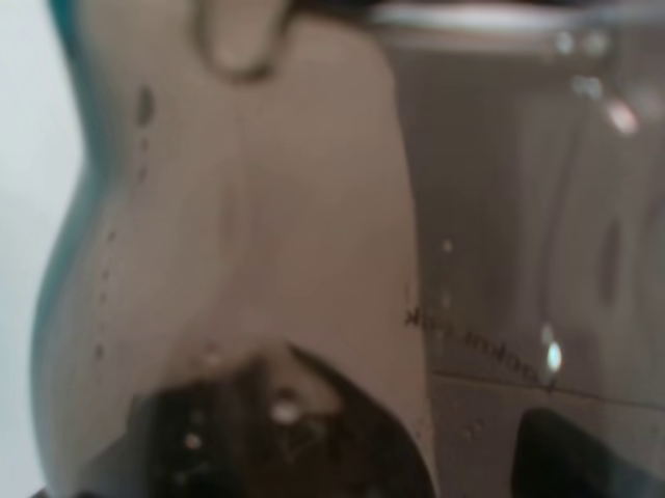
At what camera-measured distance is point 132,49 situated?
0.774 feet

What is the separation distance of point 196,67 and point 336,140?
0.064 metres

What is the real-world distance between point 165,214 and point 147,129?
34 mm

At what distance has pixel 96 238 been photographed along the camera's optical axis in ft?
0.756

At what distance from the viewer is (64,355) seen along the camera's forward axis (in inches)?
8.57

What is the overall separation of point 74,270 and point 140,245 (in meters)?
0.024

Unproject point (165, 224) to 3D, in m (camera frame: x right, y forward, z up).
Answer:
(-0.063, 0.240, 0.011)

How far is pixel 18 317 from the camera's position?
0.698ft

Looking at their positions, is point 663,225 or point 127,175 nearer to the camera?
point 127,175

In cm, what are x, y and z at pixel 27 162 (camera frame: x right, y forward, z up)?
(-10.1, 21.1, 3.1)

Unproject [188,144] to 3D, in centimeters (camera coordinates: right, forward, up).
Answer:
(-5.6, 25.0, 4.3)

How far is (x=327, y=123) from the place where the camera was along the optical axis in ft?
0.887

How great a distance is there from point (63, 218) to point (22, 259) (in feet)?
0.065

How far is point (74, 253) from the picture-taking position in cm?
22.5

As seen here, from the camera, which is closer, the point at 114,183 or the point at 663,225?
the point at 114,183

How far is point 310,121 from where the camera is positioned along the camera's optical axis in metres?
0.269

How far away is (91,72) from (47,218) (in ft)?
0.180

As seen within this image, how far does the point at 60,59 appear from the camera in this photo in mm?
217

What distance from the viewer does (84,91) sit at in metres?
0.225

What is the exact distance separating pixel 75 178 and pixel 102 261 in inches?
1.22
